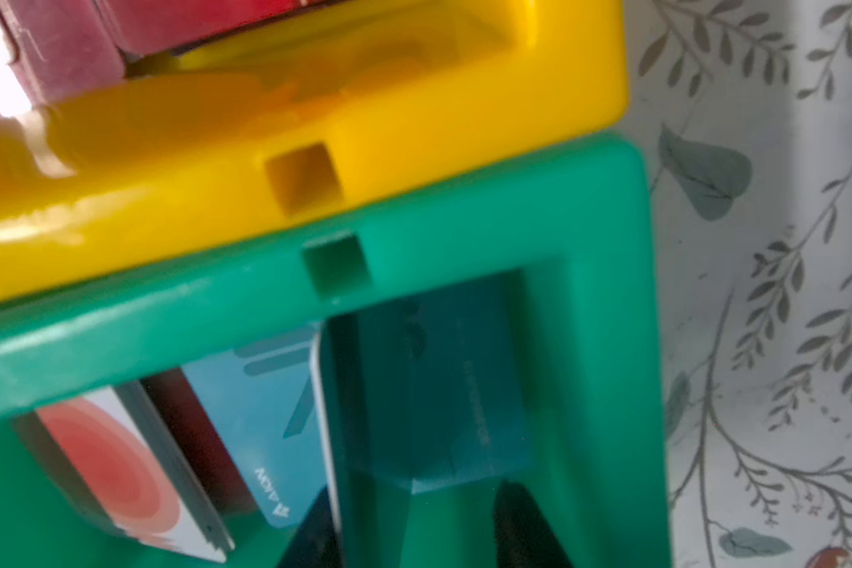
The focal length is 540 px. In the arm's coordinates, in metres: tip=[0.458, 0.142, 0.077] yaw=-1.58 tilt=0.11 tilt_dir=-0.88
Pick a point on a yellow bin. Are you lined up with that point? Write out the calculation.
Yellow bin: at (338, 108)
Going straight down, the gripper lands at: (406, 358)
Error right in the picture ≈ -0.010 m
Error up in the picture ≈ 0.070 m
Picture right, in the arm's axes = (cos(yaw), sin(yaw)) = (cos(-1.58), sin(-1.58)) = (-0.009, -1.000)
Picture up, in the arm's axes = (-sin(yaw), cos(yaw)) = (1.000, -0.009)
Move = error right × picture right + error up × picture up = -0.010 × (-0.009, -1.000) + 0.070 × (1.000, -0.009) = (0.070, 0.009) m
Goal = tip + move = (0.458, 0.142) + (0.070, 0.009) = (0.528, 0.151) m
Length of the move = √(0.070² + 0.009²) = 0.071 m
Lined up (within 0.02 m)? 0.071 ≥ 0.02, so no
